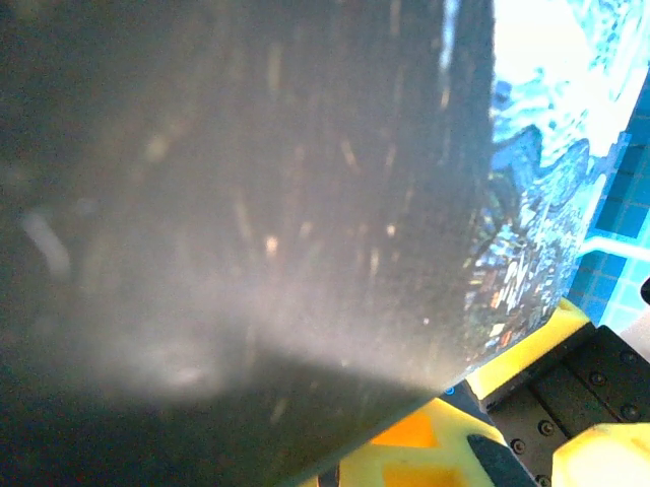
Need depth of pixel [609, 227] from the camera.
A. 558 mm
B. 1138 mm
A
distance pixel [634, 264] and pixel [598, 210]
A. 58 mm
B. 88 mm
B
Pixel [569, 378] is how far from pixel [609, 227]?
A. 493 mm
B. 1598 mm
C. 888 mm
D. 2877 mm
A
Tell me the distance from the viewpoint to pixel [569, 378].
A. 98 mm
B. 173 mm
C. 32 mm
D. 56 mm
B
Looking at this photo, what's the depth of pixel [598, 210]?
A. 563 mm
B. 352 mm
A
